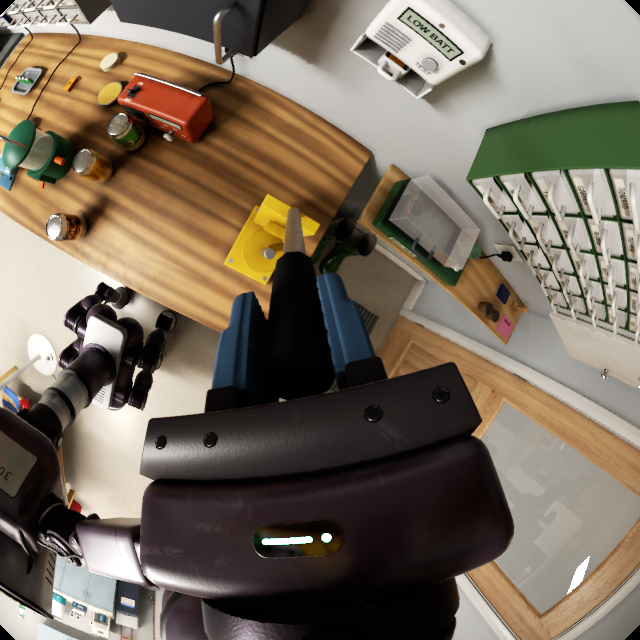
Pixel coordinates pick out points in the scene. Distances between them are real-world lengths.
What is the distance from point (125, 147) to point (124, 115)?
0.307ft

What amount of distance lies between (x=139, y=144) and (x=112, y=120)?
0.110 meters

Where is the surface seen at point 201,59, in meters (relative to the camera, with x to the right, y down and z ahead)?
(-0.322, -0.709, 0.422)

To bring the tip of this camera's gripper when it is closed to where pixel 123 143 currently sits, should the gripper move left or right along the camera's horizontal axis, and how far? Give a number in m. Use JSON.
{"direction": "left", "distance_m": 0.437}

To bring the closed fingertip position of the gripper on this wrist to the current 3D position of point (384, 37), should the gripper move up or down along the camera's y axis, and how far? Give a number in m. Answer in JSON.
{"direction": "up", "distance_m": 0.362}

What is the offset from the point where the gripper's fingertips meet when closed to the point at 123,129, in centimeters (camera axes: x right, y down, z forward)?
(-40.5, -40.1, 22.0)

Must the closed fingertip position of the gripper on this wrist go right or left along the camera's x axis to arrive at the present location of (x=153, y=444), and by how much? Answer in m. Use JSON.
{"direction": "left", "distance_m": 0.037}

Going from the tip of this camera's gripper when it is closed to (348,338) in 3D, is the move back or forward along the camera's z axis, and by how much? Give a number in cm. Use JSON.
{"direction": "back", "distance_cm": 4.4}

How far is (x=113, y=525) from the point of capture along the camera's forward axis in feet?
0.768

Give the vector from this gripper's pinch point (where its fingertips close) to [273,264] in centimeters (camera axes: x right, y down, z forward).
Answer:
(-7.3, -9.9, 34.8)

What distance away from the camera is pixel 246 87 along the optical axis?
49.1 cm

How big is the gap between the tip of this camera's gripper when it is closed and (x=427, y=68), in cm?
36.8

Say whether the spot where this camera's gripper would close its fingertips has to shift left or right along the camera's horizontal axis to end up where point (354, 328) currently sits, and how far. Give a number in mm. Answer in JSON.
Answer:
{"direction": "right", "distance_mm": 24}

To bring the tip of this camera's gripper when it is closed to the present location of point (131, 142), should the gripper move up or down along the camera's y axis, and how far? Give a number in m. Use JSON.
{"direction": "up", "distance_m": 0.409}

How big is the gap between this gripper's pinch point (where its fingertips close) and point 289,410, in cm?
7.1

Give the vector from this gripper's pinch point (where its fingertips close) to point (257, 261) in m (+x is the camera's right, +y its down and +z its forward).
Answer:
(-0.101, -0.103, 0.338)

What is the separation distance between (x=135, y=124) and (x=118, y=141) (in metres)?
0.054

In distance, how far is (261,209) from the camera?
377 mm

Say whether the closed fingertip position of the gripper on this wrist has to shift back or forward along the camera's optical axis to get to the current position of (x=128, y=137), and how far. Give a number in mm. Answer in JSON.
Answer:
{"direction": "forward", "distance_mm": 253}

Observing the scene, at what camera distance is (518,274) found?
30.62 inches
